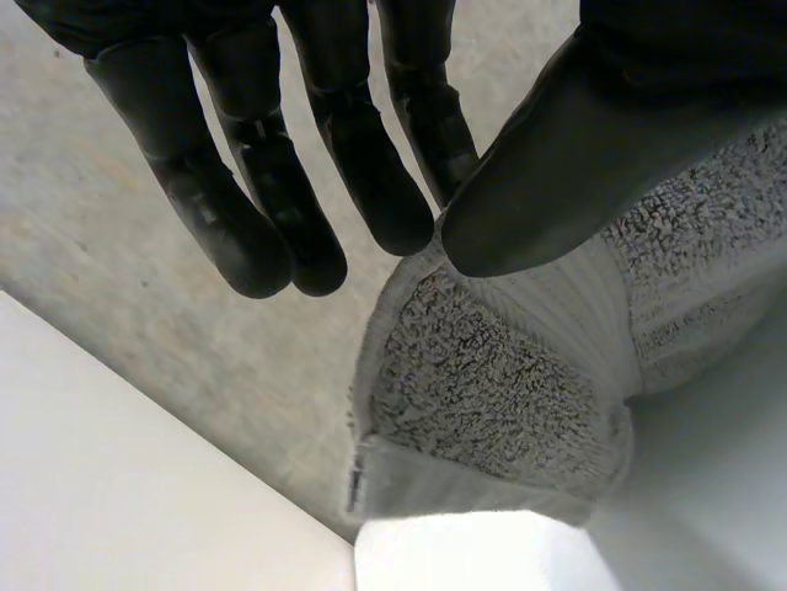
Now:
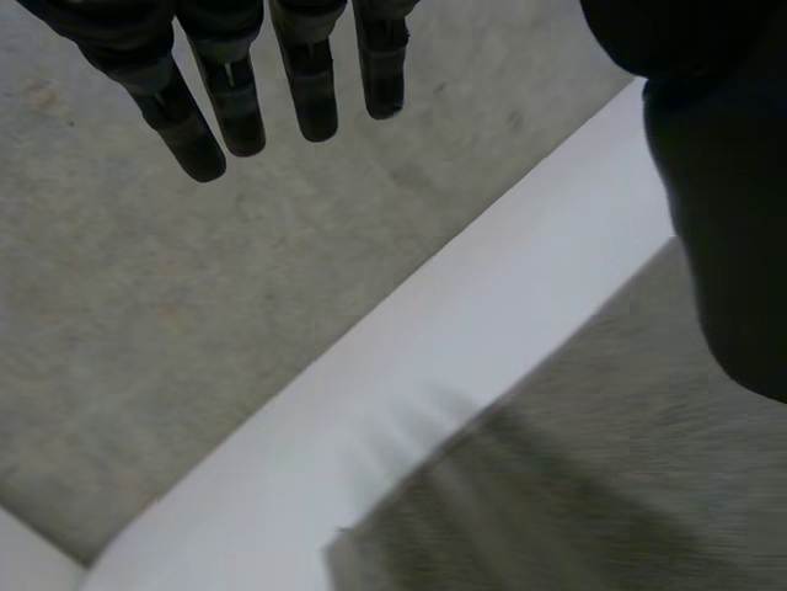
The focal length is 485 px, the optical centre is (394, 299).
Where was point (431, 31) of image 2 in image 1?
[537, 68]
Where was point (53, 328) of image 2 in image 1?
[298, 368]
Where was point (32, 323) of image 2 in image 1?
[284, 367]
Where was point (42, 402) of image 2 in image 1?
[299, 422]
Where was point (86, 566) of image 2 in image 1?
[349, 540]
